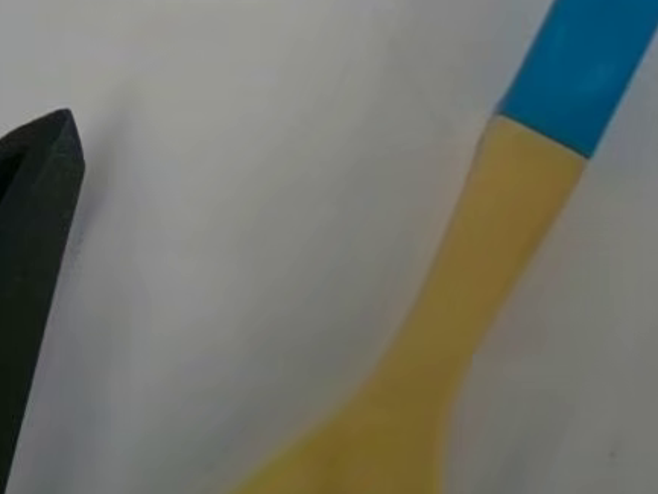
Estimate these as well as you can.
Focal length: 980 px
A string stretched from the spot at pixel 6,28 to the spoon @ 528,202 would measure 8.1 centimetres.
The spot at pixel 304,386 and the spot at pixel 458,142 are 4.3 centimetres apart.
Along the camera's viewing axis, the spot at pixel 613,452 is 14.6 centimetres out.
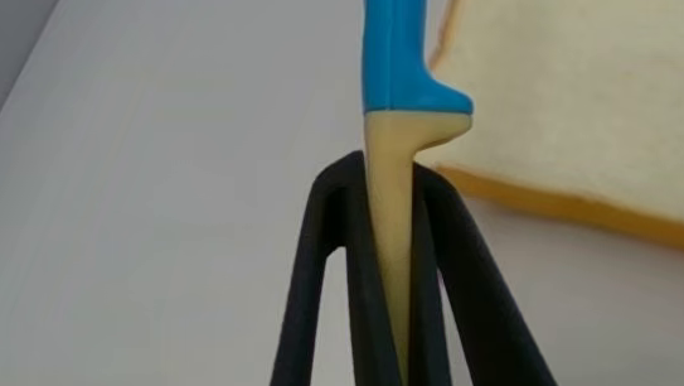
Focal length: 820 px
A string stretched from the spot at pixel 541,119 to the bread slice @ 643,28 would measure 4.0 centimetres.
The spot at pixel 281,168 and the spot at pixel 461,5 are 7.9 centimetres apart.
Along the camera's viewing axis, the bread slice @ 643,28 is 23.5 centimetres out.
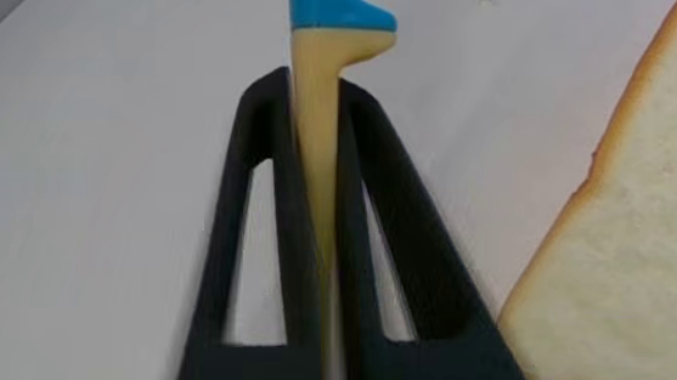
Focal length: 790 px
A string stretched from the spot at pixel 58,128 to the spot at pixel 546,148 would measure 12.0 centimetres.
The spot at pixel 579,357 and the spot at pixel 532,124 are 7.2 centimetres apart.
Along the camera's viewing axis, the spot at pixel 546,148 is 18.5 centimetres out.
